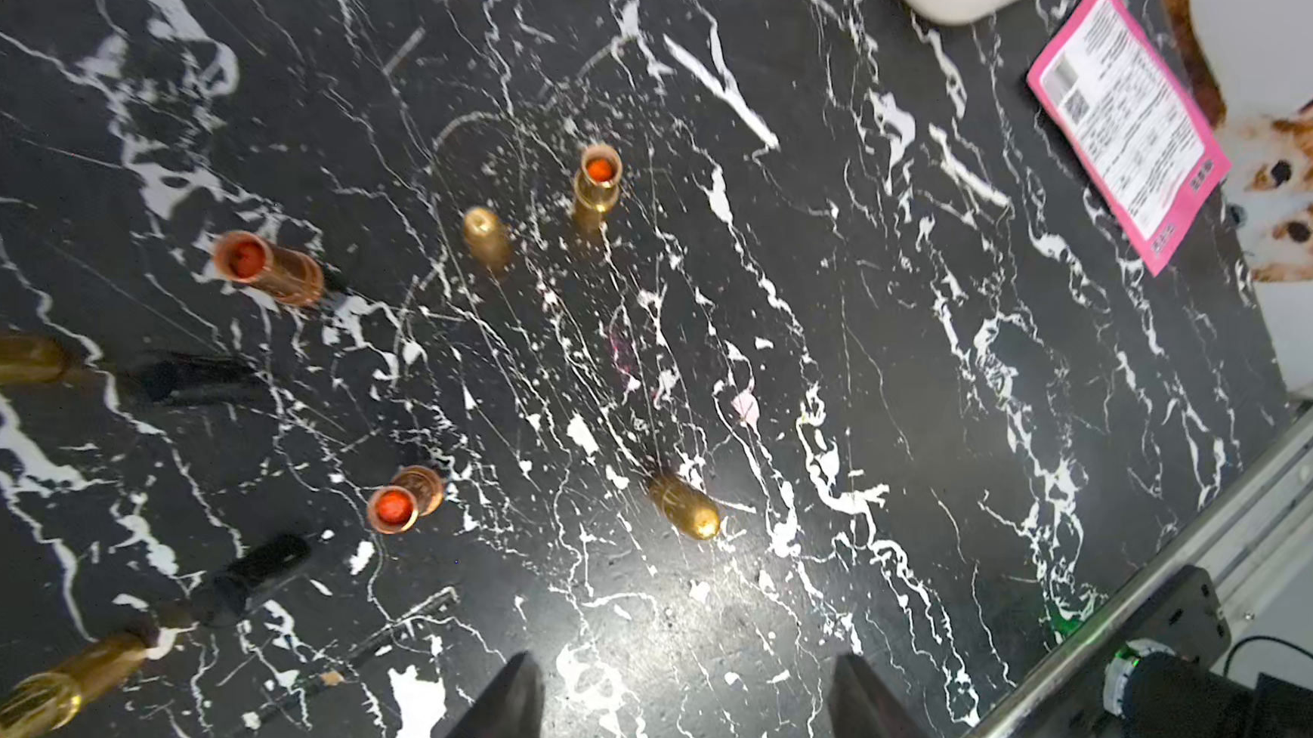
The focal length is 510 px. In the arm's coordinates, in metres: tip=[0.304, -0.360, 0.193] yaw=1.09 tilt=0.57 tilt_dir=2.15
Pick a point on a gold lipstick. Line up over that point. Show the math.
Gold lipstick: at (595, 179)
Spot straight below the gripper: (591, 509)
Error right in the image ≈ -0.004 m
Error up in the image ≈ 0.137 m
Image right, in the arm's axes = (cos(yaw), sin(yaw)) = (cos(1.09), sin(1.09)) = (0.462, 0.887)
Image up, in the arm's axes = (-sin(yaw), cos(yaw)) = (-0.887, 0.462)
Move = error right × image right + error up × image up = -0.004 × (0.462, 0.887) + 0.137 × (-0.887, 0.462) = (-0.123, 0.060) m
Target = tip + move = (0.304, -0.360) + (-0.123, 0.060) = (0.181, -0.300) m
Distance to move = √((-0.123)² + 0.060²) = 0.137 m
Lined up before moving (within 0.02 m)? 0.137 ≥ 0.02, so no
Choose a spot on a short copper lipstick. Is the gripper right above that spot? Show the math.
Short copper lipstick: at (404, 501)
Spot straight below the gripper: (591, 509)
Error right in the image ≈ -0.073 m
Error up in the image ≈ 0.017 m
Image right, in the arm's axes = (cos(yaw), sin(yaw)) = (cos(1.09), sin(1.09)) = (0.462, 0.887)
Image up, in the arm's axes = (-sin(yaw), cos(yaw)) = (-0.887, 0.462)
Move = error right × image right + error up × image up = -0.073 × (0.462, 0.887) + 0.017 × (-0.887, 0.462) = (-0.049, -0.057) m
Target = tip + move = (0.304, -0.360) + (-0.049, -0.057) = (0.255, -0.417) m
Distance to move = √((-0.049)² + (-0.057)²) = 0.075 m
Lined up (within 0.02 m)? 0.075 ≥ 0.02, so no
